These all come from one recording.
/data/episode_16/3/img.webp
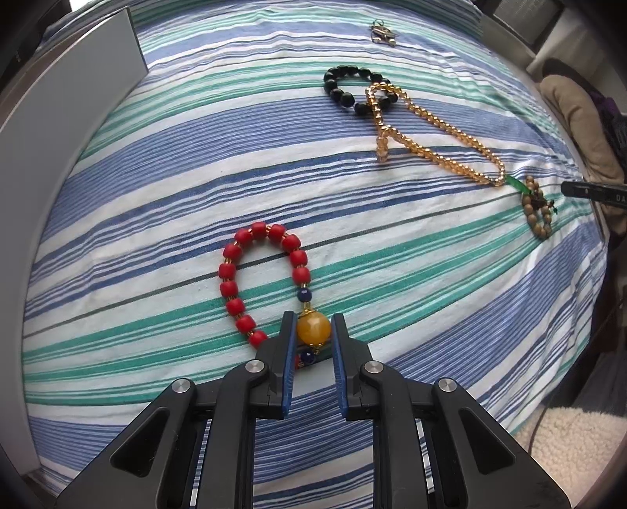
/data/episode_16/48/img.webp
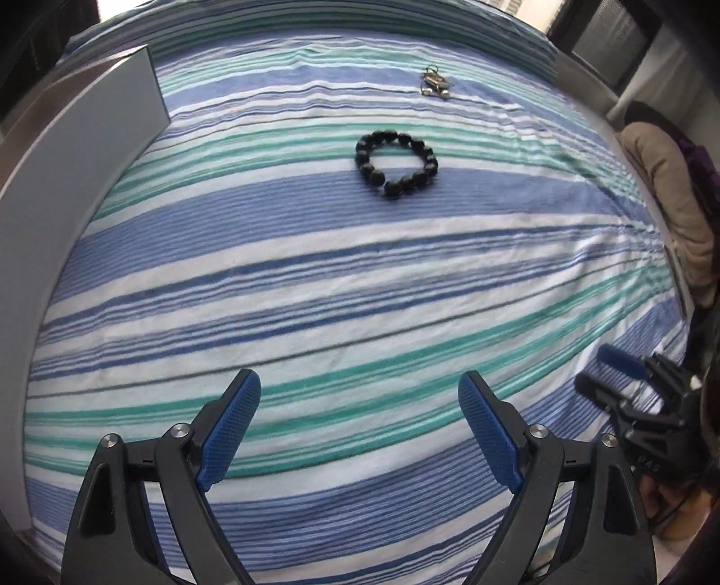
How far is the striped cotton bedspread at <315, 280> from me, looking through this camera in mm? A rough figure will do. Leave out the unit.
159

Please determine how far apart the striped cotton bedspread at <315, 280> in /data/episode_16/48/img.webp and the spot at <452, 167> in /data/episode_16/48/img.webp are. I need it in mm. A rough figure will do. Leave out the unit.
156

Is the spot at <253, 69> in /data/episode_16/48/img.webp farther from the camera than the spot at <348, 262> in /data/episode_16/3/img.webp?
Yes

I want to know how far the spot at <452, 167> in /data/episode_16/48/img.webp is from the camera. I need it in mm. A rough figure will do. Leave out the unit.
210

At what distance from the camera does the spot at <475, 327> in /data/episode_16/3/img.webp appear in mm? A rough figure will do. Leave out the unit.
135

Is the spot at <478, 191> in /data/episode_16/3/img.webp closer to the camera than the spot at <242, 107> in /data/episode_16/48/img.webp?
Yes

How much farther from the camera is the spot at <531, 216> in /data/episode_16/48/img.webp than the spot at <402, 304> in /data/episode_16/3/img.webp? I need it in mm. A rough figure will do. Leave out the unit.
77

